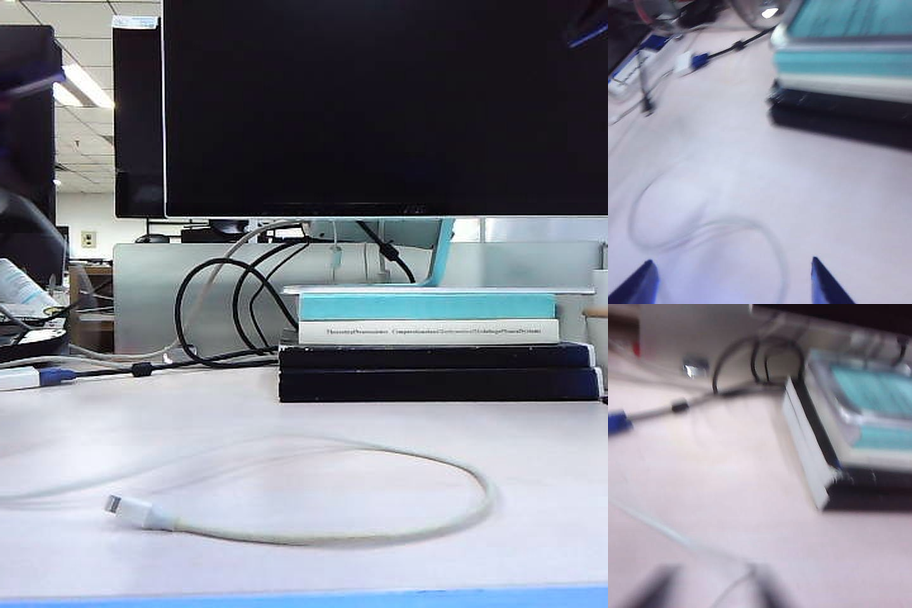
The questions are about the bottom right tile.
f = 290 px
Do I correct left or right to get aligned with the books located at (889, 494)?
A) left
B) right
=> B
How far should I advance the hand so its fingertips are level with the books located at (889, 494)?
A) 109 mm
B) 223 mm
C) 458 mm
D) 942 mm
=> B
